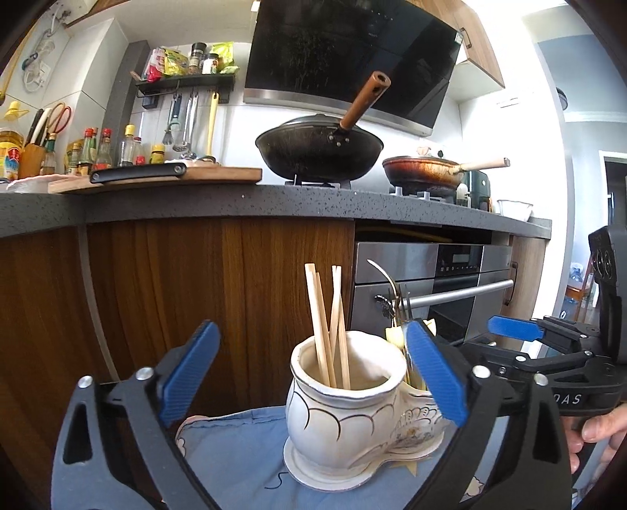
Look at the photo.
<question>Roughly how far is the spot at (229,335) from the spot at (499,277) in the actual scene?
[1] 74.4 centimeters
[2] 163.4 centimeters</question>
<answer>1</answer>
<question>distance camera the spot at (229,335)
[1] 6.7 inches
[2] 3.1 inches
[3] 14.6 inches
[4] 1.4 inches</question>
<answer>3</answer>
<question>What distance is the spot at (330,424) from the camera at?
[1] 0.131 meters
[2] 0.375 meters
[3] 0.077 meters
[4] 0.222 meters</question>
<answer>1</answer>
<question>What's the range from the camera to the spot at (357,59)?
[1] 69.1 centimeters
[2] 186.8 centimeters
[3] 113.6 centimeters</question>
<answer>1</answer>
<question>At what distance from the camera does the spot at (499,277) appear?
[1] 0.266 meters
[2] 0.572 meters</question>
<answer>2</answer>
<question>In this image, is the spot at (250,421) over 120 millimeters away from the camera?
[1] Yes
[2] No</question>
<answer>1</answer>
